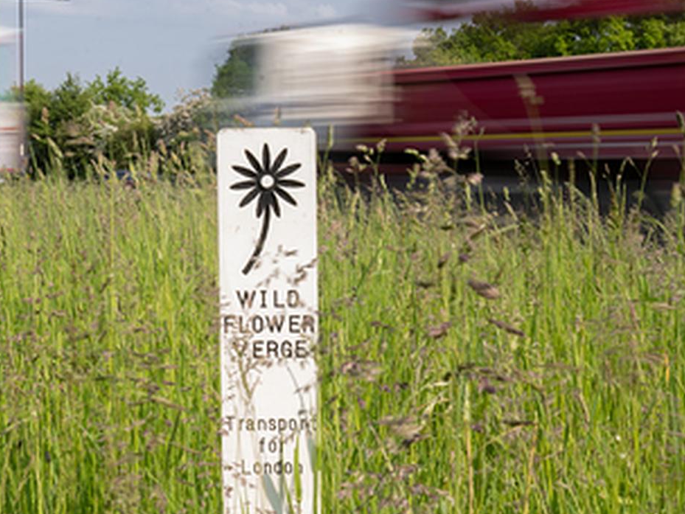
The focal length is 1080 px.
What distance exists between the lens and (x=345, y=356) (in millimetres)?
2767

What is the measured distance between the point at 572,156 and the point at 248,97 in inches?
215

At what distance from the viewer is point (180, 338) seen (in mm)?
3477

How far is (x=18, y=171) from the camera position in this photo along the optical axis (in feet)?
31.5

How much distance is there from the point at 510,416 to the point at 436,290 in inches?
32.6

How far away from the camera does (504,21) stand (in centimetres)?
1348

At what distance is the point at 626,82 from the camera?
10581mm

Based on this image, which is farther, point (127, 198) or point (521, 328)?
point (127, 198)

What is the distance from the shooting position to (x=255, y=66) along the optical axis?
49.4 feet

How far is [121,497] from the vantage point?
1.69m

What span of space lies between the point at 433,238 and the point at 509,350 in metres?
1.62

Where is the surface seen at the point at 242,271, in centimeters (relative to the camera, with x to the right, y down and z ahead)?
(-21, 3, 218)

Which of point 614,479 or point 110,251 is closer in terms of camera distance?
point 614,479

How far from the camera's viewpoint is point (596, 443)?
2569mm

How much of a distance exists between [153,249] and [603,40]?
39.0ft

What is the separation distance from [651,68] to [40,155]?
697 cm

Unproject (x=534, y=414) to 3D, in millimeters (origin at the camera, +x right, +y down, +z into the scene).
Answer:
(492, 404, 2842)

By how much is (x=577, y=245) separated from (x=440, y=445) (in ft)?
8.54

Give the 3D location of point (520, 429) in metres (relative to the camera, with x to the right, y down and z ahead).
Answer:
(0.30, 0.29, 1.89)

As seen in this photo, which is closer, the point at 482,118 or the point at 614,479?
the point at 614,479

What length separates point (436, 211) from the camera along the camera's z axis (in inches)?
125

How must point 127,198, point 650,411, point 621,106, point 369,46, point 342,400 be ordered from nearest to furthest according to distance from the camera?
point 342,400, point 650,411, point 127,198, point 621,106, point 369,46

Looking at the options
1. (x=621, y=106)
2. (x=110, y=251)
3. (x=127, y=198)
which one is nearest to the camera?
(x=110, y=251)
